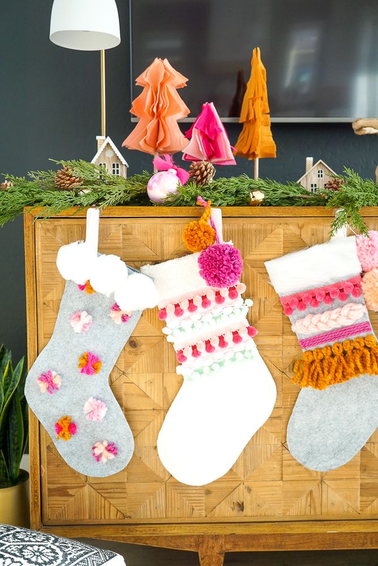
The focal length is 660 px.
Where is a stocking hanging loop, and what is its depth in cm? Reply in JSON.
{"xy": [92, 228], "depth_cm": 122.0}
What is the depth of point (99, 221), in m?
1.249
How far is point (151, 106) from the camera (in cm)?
137.4
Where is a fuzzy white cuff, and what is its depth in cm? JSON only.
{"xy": [315, 266], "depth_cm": 123.8}
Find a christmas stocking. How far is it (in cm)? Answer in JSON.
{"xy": [88, 359], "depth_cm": 125.2}
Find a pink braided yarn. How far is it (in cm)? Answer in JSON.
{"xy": [330, 319], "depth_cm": 123.6}
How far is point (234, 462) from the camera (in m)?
1.276
